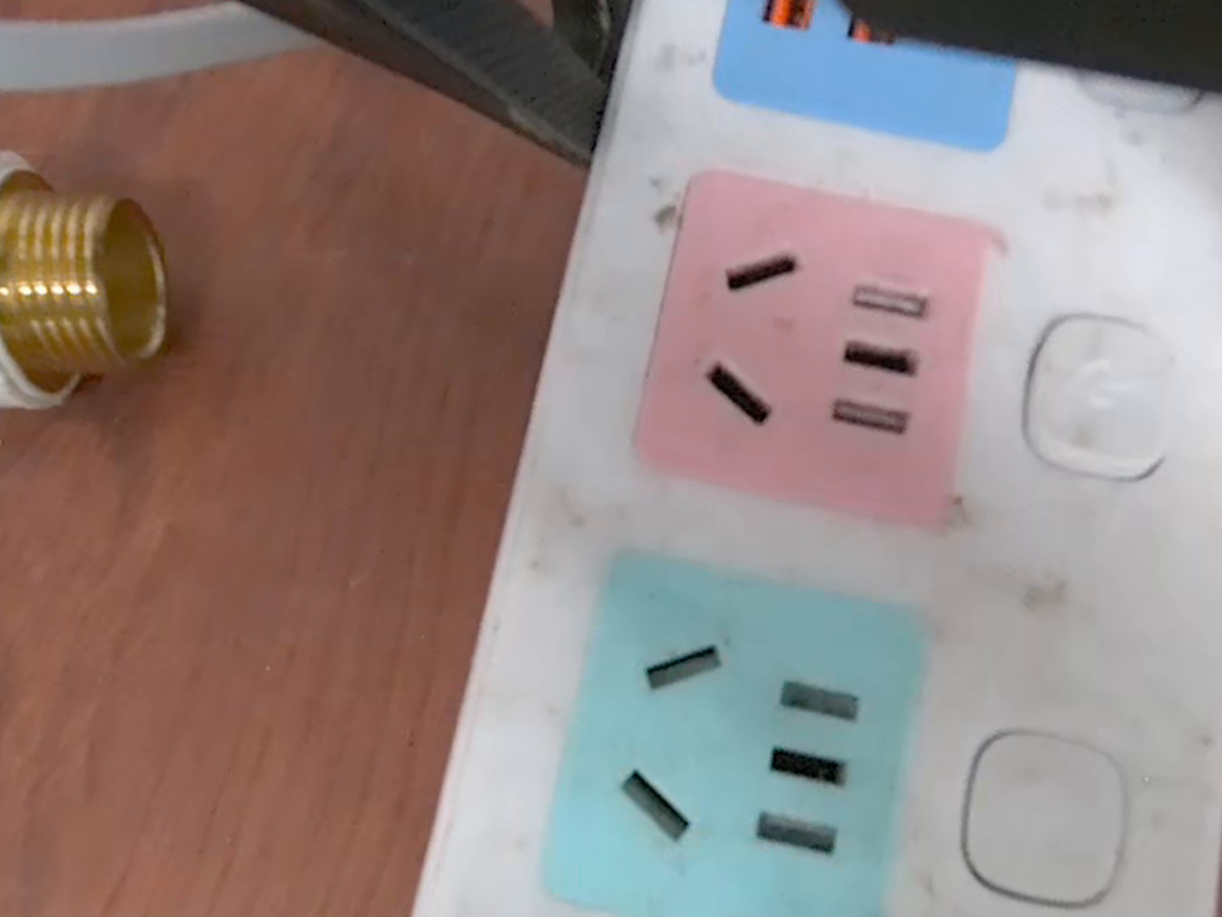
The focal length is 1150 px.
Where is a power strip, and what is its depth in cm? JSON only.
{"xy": [832, 796], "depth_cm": 11.2}
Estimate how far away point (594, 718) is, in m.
0.114
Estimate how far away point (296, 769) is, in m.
0.142
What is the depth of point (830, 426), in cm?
12.0
